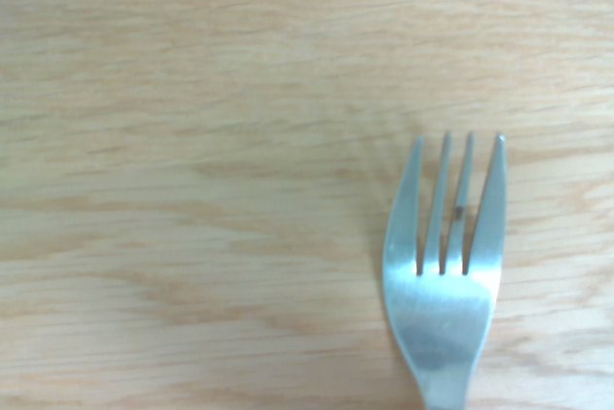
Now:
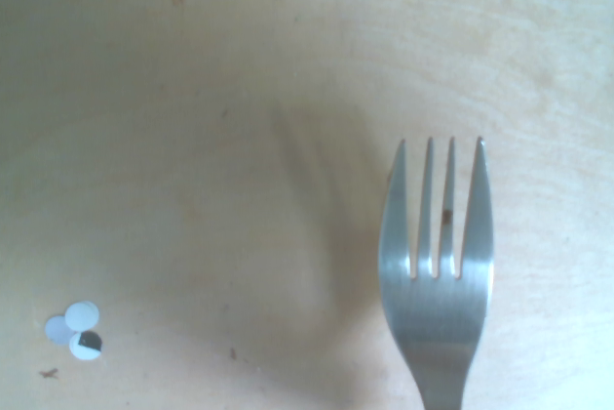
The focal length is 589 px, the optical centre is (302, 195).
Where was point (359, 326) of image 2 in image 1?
out of view
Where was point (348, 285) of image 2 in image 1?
out of view
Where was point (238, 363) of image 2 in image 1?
out of view
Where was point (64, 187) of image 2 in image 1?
out of view
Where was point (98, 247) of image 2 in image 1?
out of view
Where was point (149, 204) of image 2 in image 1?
out of view
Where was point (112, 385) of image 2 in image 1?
out of view
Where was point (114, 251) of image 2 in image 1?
out of view
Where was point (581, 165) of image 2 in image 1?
out of view
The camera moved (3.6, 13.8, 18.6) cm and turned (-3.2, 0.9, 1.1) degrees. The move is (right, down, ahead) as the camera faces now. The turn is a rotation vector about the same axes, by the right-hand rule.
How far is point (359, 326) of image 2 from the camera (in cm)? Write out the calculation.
Match in image 1: out of view, so can't triangulate
Depth by eye ≈ 17.2 cm
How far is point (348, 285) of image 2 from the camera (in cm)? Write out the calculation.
Match in image 1: out of view, so can't triangulate
Depth by eye ≈ 17.1 cm
